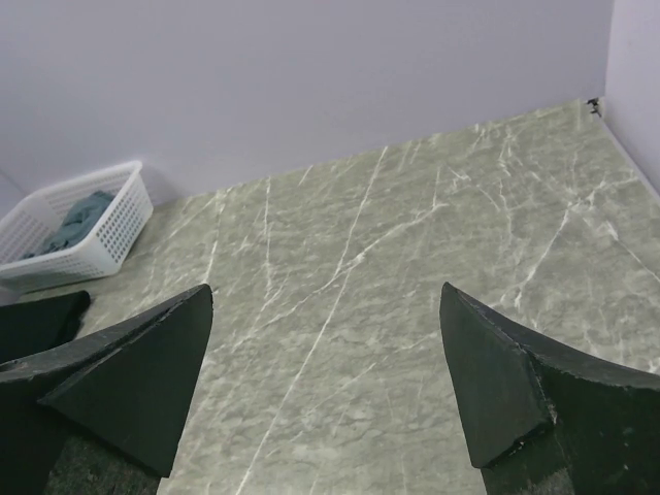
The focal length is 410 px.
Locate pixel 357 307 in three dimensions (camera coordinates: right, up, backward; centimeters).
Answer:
(2.4, -7.9, -51.6)

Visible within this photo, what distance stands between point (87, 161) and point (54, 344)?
15.96 inches

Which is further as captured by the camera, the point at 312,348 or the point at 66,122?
the point at 66,122

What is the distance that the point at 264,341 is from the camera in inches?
20.81

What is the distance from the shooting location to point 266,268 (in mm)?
627

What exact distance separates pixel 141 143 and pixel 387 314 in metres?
0.619

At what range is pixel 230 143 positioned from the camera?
2.571 feet

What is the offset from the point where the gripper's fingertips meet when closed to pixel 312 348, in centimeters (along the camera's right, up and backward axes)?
(-2.6, -10.7, -34.7)

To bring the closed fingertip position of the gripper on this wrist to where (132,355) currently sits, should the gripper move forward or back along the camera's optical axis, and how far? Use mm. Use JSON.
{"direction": "back", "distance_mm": 56}

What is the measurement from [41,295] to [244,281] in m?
0.480

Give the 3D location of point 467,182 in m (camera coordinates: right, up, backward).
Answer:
(0.195, 0.096, -0.611)

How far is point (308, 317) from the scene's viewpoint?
532mm

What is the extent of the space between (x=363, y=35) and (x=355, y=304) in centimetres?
41.5

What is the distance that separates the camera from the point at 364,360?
0.460m

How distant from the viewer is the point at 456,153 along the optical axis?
66.8 centimetres

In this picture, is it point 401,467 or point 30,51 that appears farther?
point 30,51

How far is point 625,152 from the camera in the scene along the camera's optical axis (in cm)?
54.7

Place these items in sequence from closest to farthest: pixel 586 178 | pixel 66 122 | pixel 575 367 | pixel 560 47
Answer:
1. pixel 575 367
2. pixel 586 178
3. pixel 560 47
4. pixel 66 122

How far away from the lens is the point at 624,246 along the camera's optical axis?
0.449m

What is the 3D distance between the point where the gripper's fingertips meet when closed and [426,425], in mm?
300

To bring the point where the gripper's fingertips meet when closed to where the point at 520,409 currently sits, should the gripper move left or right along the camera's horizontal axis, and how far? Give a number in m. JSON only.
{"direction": "right", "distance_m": 0.042}

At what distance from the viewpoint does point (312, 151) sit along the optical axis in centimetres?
77.8

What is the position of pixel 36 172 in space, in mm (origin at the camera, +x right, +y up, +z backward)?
(-671, 162, -890)

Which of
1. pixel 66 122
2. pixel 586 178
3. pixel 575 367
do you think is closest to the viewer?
pixel 575 367

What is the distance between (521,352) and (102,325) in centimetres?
73.4

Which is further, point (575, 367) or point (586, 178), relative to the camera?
point (586, 178)

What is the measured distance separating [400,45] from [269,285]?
16.62 inches
